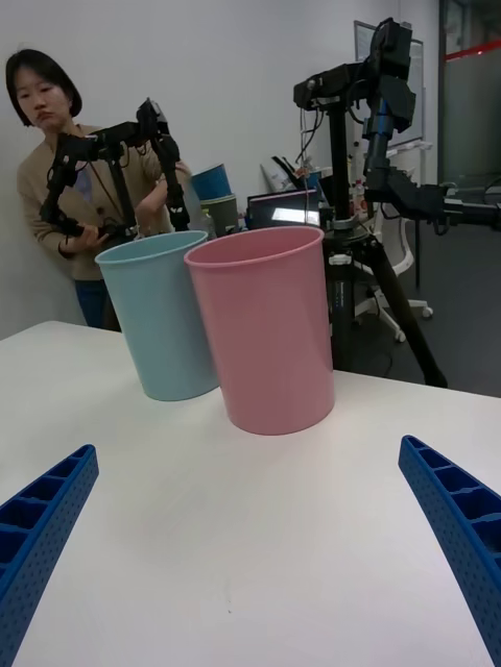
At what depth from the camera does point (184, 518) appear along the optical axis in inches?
15.79

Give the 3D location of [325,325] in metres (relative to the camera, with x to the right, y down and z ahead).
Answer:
(0.092, -0.013, 0.479)

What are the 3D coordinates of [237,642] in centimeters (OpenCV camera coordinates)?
(-0.6, 21.8, 28.9)

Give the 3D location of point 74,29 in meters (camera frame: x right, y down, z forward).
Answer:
(-0.682, -1.223, 1.611)

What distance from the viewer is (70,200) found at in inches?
55.19

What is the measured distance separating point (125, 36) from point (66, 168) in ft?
3.65

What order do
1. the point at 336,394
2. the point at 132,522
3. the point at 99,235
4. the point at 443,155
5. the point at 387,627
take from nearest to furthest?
the point at 387,627, the point at 132,522, the point at 336,394, the point at 99,235, the point at 443,155

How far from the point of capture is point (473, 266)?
305.0cm

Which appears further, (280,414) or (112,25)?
(112,25)

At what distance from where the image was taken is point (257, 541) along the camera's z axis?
1.192 ft

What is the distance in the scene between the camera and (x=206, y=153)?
2.22m

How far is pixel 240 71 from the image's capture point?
7.705ft

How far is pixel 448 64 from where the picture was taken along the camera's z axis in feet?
14.43

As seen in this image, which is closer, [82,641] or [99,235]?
[82,641]

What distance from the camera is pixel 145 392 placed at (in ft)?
2.09

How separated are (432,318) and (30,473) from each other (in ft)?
7.59

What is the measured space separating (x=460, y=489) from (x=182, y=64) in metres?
2.41

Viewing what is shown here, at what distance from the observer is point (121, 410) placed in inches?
23.99

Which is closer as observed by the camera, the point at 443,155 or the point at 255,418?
the point at 255,418

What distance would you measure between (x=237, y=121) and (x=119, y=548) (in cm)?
245.7

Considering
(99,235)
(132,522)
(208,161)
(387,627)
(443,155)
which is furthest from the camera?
(443,155)

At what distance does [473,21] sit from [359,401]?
18.469 ft

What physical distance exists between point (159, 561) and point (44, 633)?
98mm
